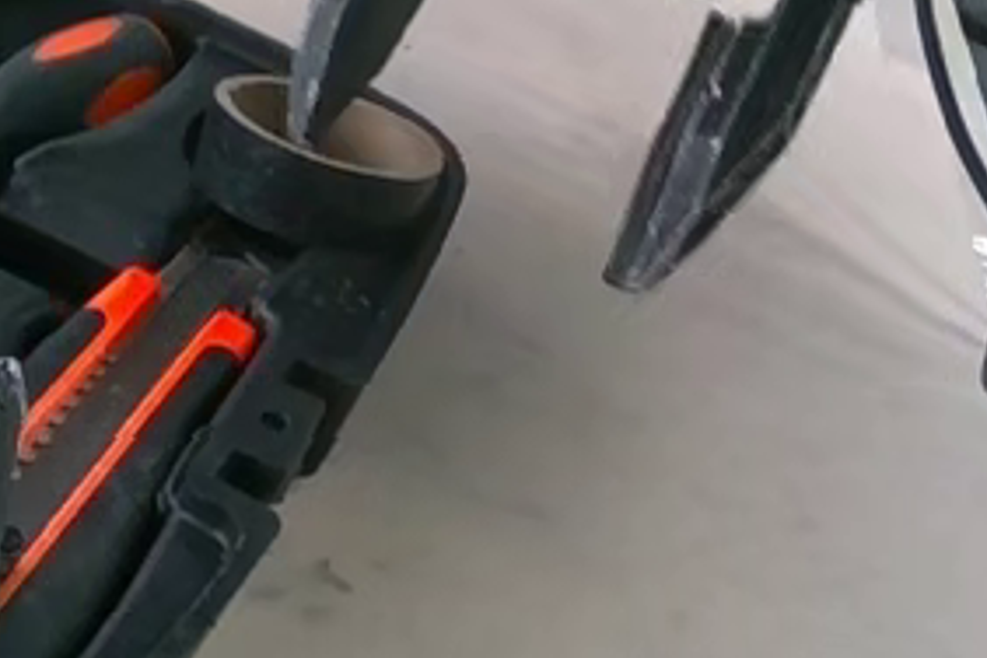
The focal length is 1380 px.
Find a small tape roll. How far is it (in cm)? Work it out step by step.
Location: (365, 183)
Edges: (200, 139), (430, 197)
Size in pixels = √((430 - 200)² + (197 - 139)²) = 237 px
Actual size ≈ 4.8 cm
Depth = focal length × actual size / size in pixels = 1380 × 4.8 / 237 = 27.9 cm
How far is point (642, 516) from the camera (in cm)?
27.9
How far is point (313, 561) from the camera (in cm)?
24.3
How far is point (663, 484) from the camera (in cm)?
28.9
